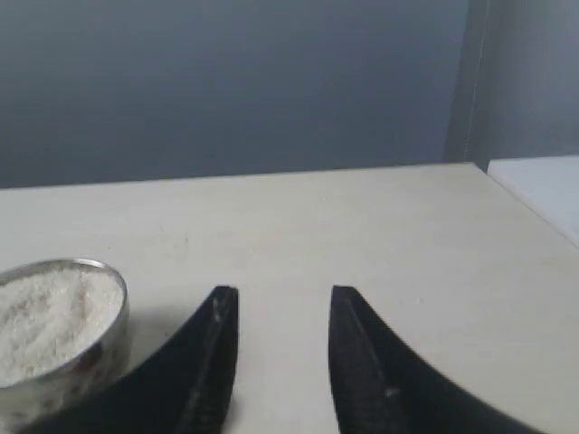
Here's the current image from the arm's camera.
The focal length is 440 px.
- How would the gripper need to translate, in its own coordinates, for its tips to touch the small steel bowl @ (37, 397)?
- 0.156m left, 0.144m down, 0.121m forward.
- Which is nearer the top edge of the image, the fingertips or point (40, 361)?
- The fingertips.
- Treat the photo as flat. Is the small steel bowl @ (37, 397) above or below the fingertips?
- Below.
